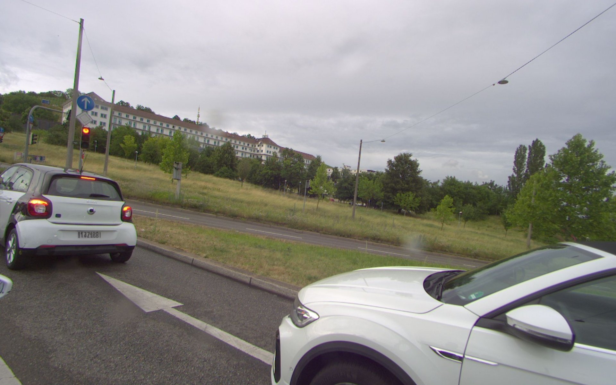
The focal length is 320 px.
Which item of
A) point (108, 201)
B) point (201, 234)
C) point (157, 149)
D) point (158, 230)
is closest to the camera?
point (108, 201)

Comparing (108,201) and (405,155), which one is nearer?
(108,201)

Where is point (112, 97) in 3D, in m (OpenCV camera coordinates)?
(-24.68, -12.52, 39.74)

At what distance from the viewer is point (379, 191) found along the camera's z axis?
220 feet

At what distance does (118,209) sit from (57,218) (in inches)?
33.6

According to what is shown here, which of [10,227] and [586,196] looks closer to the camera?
[10,227]

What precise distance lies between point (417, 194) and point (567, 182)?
155ft

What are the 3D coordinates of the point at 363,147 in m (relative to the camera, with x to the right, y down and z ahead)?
(7.34, -6.94, 42.77)

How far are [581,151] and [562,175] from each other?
7.88ft

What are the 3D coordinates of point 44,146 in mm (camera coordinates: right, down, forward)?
(-55886, -11035, 66677)

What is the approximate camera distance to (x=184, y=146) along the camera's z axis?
43992 mm

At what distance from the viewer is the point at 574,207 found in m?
26.9

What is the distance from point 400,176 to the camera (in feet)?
253

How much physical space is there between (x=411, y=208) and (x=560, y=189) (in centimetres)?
4913

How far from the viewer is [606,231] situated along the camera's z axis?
1018 inches

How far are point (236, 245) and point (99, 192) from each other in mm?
3524

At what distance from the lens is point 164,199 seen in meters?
20.8

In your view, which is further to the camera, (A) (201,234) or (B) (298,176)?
(B) (298,176)

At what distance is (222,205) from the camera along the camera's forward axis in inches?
885

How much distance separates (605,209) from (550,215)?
3.45 meters

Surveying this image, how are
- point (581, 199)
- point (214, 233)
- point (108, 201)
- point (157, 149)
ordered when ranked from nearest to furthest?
1. point (108, 201)
2. point (214, 233)
3. point (581, 199)
4. point (157, 149)

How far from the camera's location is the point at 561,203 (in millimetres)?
26405

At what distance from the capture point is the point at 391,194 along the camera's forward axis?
246ft
